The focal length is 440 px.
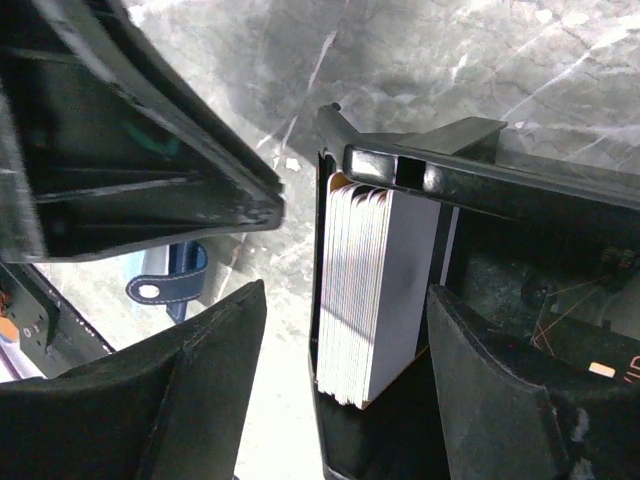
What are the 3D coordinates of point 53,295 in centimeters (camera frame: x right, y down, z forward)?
(-23.7, 5.0, 41.0)

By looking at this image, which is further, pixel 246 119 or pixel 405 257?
pixel 246 119

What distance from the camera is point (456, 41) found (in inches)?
6.02

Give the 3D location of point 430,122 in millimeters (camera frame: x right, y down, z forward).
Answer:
(44, -46, 168)

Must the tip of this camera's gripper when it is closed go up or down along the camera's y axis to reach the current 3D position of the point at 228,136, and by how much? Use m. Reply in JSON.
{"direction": "up", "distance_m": 0.056}

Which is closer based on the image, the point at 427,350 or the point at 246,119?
the point at 427,350

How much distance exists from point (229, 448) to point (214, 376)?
0.98 inches

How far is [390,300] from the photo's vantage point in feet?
0.479

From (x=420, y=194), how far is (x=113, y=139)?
0.097 meters

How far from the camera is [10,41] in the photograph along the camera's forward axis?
11.1 cm

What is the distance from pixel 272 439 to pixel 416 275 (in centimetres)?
20.3

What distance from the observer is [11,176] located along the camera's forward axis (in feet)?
0.405

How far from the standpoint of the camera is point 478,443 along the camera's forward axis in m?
0.078

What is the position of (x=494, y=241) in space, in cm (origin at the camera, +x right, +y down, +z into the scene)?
(6.9, 0.1, 16.6)

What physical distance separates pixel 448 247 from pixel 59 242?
0.448ft

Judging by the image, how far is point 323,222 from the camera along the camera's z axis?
0.143 meters

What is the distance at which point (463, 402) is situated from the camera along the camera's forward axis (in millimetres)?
90

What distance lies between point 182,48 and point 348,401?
0.188 m

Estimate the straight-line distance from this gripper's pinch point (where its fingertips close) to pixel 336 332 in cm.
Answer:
1.6

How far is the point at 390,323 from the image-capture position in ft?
0.497

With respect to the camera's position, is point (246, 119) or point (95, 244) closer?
point (95, 244)

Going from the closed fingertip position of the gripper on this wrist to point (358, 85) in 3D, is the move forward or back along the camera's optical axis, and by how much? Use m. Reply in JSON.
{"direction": "forward", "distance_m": 0.031}

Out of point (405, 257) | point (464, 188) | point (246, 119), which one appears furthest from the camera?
point (246, 119)

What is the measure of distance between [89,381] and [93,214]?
0.315 feet

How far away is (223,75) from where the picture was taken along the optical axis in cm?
21.8

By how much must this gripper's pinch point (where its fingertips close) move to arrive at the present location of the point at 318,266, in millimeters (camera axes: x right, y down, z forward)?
(-9, -9, 3)

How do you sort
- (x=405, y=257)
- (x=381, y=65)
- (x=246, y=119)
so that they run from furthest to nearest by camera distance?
(x=246, y=119) > (x=381, y=65) > (x=405, y=257)
